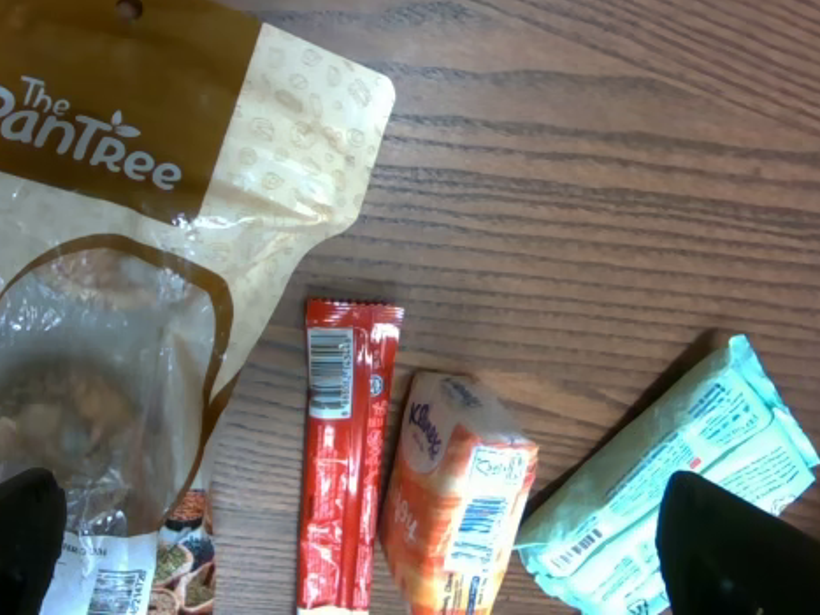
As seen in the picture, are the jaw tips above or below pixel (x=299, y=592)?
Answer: above
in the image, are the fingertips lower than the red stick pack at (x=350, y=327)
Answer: yes
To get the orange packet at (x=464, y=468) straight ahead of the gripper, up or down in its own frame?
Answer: down
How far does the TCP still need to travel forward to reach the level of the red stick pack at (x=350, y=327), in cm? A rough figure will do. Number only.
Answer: 10
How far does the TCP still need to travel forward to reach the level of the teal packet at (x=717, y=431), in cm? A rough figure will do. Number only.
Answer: 11
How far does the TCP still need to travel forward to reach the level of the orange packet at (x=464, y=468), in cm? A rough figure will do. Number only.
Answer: 6
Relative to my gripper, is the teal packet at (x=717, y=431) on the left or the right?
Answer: right
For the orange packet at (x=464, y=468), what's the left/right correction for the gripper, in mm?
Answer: right: 34
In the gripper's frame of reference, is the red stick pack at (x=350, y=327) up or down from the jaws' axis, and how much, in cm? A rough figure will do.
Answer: down: 2
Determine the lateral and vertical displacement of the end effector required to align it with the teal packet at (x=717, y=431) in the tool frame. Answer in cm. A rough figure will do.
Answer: right: 14, down: 7
